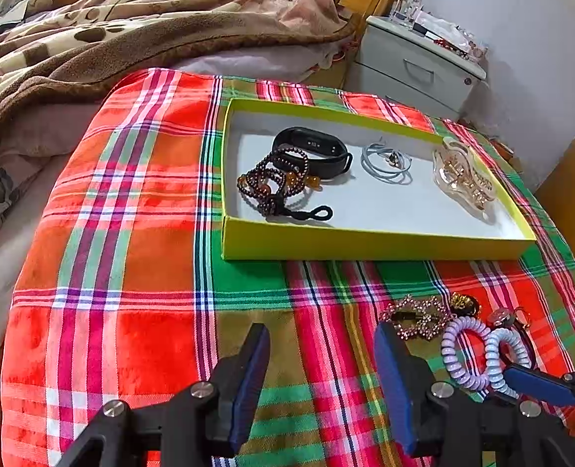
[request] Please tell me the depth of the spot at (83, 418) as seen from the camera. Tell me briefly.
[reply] Depth: 3.9 inches.
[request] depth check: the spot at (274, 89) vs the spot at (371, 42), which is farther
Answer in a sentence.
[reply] It would be the spot at (371, 42).
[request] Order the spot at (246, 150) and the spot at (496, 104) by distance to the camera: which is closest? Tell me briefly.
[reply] the spot at (246, 150)
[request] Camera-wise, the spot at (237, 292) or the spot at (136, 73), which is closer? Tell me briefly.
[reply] The spot at (237, 292), it seems.
